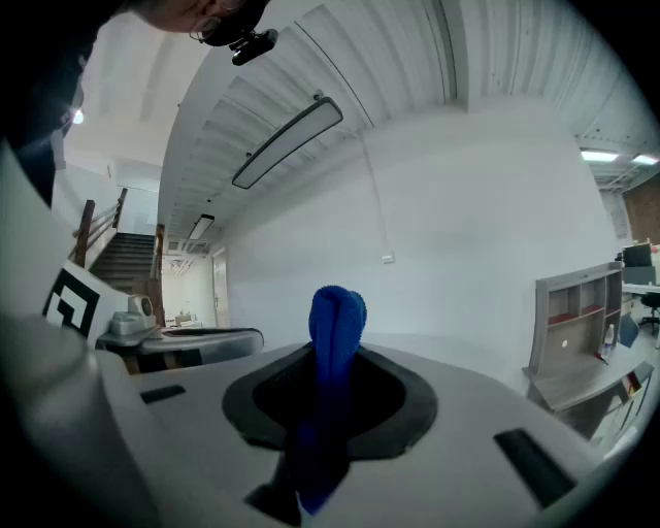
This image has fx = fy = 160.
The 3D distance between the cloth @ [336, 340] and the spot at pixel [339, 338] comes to 0.2 centimeters.
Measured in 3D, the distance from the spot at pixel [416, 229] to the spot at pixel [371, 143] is 92.5 centimeters.
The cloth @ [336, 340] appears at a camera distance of 8.7 centimeters.
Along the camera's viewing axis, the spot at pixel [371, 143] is 121.4 centimeters out.
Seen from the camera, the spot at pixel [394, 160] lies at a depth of 109.7 centimeters.
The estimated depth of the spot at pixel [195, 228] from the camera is 211.6 centimeters.
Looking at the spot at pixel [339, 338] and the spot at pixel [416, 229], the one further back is the spot at pixel [416, 229].
